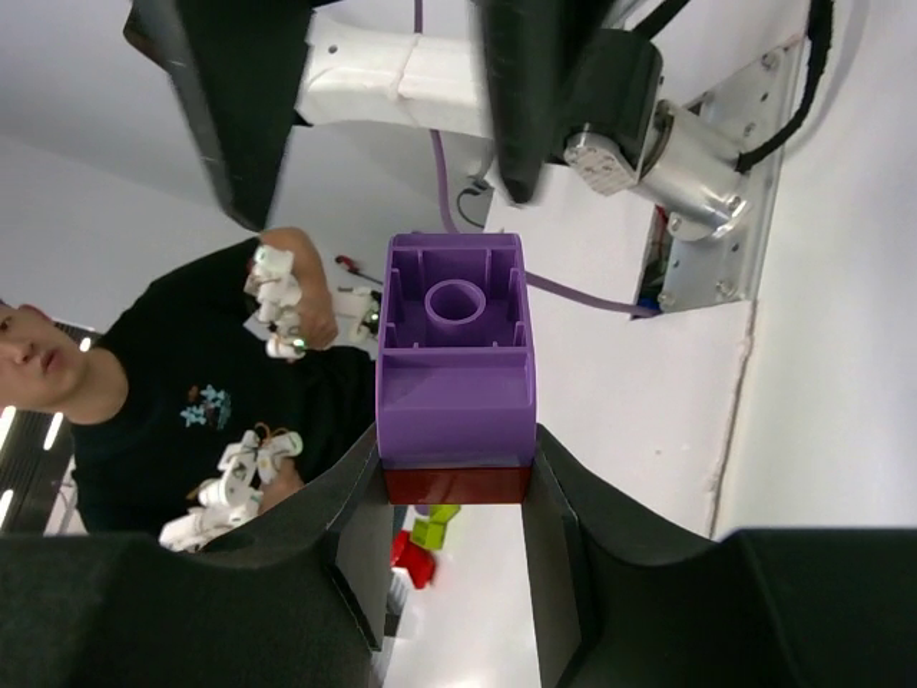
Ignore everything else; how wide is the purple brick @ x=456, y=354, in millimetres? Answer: 31 millimetres
